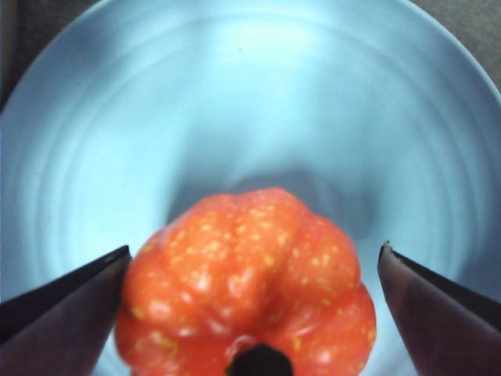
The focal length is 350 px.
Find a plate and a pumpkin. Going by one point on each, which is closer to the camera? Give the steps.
Plate: pixel (236, 103), depth ~ 14.8 cm
Pumpkin: pixel (246, 291), depth ~ 9.2 cm
Compare the depths: 9.2 < 14.8
Closer: pumpkin
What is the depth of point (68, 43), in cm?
12.9
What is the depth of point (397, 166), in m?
0.143
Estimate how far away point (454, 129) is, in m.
0.132
